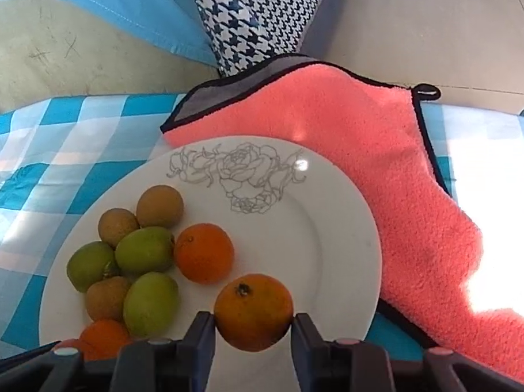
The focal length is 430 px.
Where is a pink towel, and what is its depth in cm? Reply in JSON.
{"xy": [360, 125], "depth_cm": 25.0}
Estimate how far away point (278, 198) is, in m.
0.256
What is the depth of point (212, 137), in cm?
29.3
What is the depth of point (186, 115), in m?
0.348
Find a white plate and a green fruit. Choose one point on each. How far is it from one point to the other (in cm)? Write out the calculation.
White plate: pixel (299, 223), depth ~ 24.0 cm
Green fruit: pixel (152, 301), depth ~ 21.3 cm
Offset in the image plane ~ 8.7 cm
Depth offset = 24.0 - 21.3 = 2.7 cm
Total distance = sqrt(offset in the image plane**2 + depth offset**2) = sqrt(8.7**2 + 2.7**2) = 9.1 cm
